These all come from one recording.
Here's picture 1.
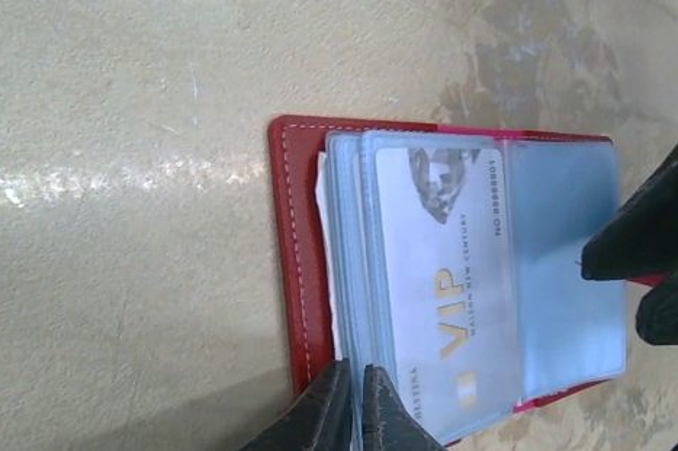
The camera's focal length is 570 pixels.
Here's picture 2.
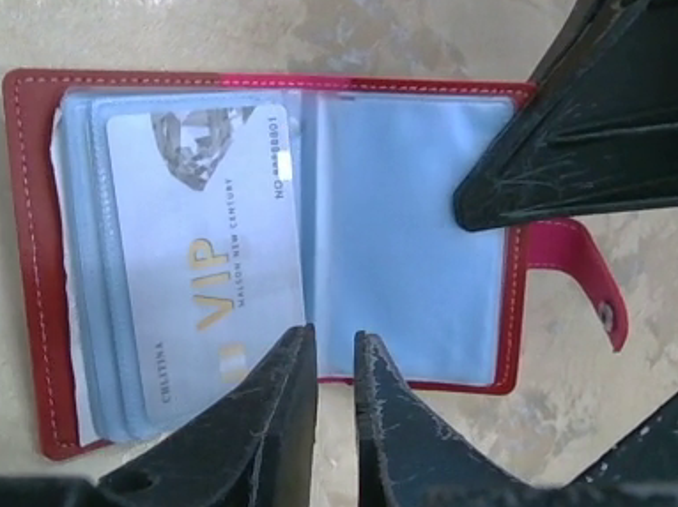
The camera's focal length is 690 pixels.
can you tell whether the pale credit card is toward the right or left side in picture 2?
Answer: left
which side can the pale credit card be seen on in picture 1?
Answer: right
